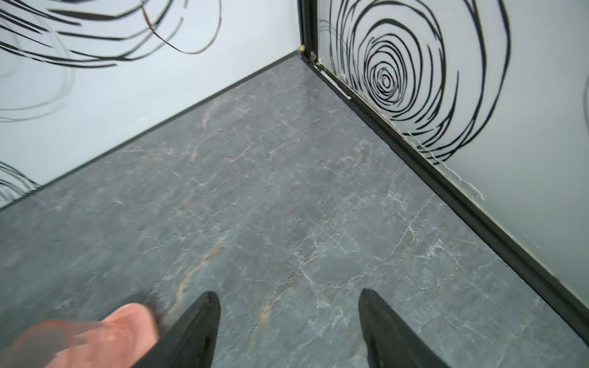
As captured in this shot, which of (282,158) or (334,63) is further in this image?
(334,63)

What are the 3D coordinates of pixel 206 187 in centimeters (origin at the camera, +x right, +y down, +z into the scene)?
(-12.7, 0.7, 32.4)

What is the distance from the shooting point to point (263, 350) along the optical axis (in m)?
0.220

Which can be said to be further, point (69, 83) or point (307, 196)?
point (69, 83)

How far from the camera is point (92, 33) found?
307 mm

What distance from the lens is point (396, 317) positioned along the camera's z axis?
0.073 metres

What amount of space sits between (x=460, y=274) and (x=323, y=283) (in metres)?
0.146

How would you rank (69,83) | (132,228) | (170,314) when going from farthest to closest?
(69,83) > (132,228) > (170,314)

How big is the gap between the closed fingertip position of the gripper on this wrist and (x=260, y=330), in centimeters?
17.1

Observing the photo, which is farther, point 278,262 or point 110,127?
point 110,127

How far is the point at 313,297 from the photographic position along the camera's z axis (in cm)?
23.4

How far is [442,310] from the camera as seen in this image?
0.210 meters

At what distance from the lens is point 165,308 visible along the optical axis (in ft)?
0.834

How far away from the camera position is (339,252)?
25.1 cm

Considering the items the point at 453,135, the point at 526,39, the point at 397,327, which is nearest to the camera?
the point at 397,327

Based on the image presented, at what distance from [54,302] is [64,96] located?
0.298m

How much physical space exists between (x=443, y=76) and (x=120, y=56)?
47.8 cm

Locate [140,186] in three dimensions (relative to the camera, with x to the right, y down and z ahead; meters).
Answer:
(-0.246, 0.007, 0.346)

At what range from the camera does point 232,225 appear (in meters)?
0.289

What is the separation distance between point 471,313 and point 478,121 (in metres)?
0.197

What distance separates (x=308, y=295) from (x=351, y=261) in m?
0.062

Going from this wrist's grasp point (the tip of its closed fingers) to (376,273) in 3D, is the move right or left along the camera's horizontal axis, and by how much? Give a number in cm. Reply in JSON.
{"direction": "right", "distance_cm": 10.3}

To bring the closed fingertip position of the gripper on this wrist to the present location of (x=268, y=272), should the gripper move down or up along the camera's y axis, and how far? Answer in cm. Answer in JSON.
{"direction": "down", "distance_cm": 5.3}

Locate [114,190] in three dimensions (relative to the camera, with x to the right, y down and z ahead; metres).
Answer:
(-0.295, 0.012, 0.351)

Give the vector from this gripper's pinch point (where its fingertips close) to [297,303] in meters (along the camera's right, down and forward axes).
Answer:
(0.012, 0.078, 0.140)

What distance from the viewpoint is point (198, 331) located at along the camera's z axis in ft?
0.244

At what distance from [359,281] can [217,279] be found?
0.565 feet
